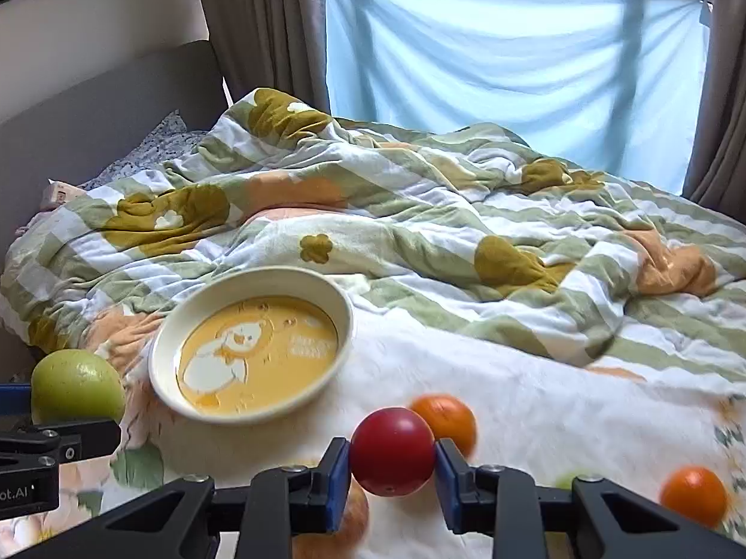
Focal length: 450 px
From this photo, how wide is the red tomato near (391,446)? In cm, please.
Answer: 2.6 cm
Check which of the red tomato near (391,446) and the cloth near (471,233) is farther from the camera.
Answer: the cloth
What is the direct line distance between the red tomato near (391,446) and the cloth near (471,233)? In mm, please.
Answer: 699 mm
